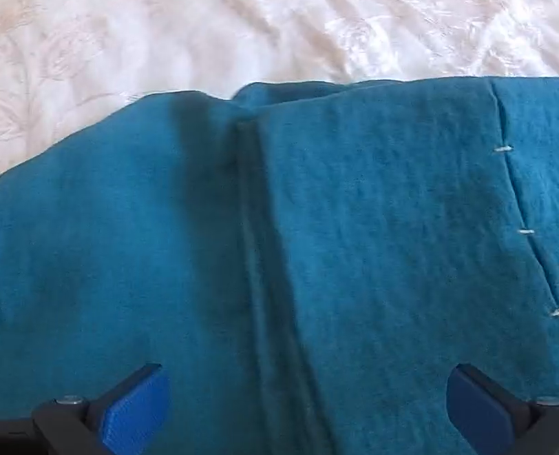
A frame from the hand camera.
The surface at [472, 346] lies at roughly 21 centimeters from the camera.
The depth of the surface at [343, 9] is 32 centimeters.
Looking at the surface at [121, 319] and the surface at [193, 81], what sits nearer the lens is the surface at [121, 319].
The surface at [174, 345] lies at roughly 22 centimeters from the camera.
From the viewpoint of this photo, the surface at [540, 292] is 21 centimeters away.
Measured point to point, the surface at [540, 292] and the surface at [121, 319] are 19 centimeters apart.
